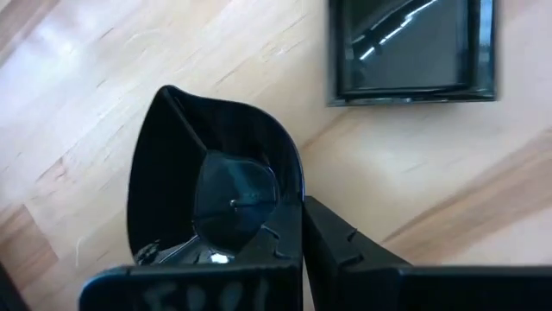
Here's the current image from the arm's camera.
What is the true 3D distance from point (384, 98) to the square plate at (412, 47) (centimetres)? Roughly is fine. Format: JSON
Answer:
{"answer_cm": 2}
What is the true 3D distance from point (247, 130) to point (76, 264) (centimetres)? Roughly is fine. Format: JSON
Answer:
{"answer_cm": 12}
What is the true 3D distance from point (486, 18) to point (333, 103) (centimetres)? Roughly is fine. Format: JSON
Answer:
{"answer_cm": 6}
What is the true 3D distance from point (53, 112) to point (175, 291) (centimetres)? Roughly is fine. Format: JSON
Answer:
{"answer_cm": 16}
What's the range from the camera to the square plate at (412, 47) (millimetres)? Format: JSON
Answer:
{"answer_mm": 110}
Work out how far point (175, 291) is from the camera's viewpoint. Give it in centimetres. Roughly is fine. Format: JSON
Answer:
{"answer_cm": 4}
